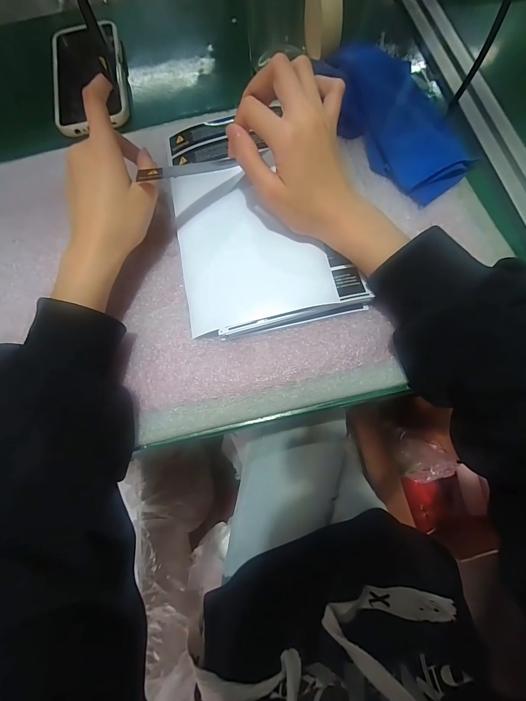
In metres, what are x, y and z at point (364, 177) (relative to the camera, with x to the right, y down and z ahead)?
(0.102, -0.174, 0.302)

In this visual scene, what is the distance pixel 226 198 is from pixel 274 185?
74 mm

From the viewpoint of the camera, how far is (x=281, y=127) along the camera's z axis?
0.20m

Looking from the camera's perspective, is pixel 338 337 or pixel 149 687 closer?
pixel 338 337

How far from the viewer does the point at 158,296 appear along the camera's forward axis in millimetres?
277

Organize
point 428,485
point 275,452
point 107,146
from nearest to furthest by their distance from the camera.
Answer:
point 107,146 < point 275,452 < point 428,485

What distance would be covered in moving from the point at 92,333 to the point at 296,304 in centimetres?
15.7

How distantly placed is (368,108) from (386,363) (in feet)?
0.82

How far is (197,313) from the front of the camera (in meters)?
0.27

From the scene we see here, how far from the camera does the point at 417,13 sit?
36.7cm

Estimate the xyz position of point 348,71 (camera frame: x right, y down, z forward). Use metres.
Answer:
(0.086, -0.280, 0.301)

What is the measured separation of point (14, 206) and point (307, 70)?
0.978 ft

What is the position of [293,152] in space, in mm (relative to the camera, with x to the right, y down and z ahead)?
(21, -137, 208)

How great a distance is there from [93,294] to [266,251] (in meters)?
0.14

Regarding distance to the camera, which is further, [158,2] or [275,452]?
[158,2]

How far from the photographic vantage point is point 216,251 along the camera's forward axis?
0.27 m

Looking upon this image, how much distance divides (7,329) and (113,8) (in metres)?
0.51

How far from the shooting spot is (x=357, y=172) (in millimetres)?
304

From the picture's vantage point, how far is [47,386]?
0.19 m

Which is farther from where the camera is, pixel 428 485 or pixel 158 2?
pixel 428 485

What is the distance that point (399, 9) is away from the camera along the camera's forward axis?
373 millimetres

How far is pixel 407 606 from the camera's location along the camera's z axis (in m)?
0.32

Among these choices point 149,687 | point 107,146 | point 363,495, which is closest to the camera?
point 107,146
